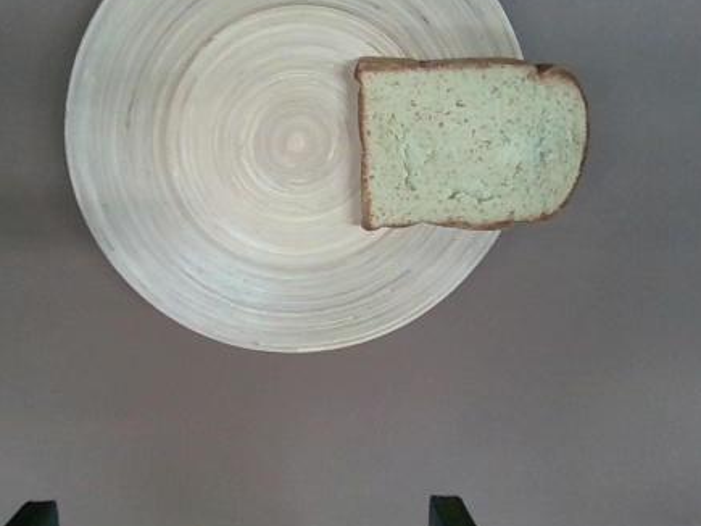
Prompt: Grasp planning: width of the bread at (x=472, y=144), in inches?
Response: 5.6 inches

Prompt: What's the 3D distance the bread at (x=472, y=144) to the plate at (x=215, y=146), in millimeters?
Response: 172 millimeters

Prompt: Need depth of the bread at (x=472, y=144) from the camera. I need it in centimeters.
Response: 40.3 centimeters

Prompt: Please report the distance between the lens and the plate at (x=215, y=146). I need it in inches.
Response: 17.0 inches

